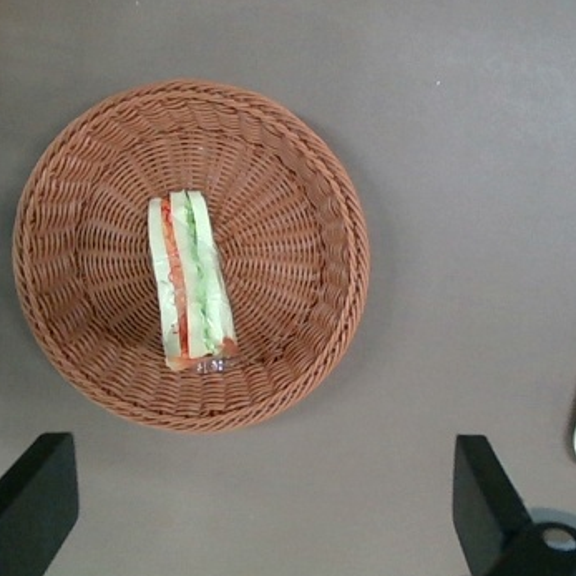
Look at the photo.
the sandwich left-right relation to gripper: Left.
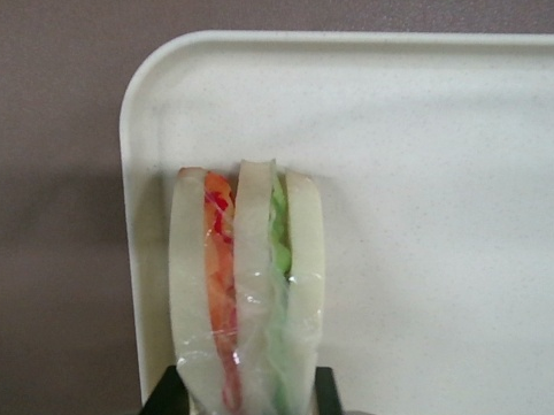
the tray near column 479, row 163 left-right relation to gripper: Right.
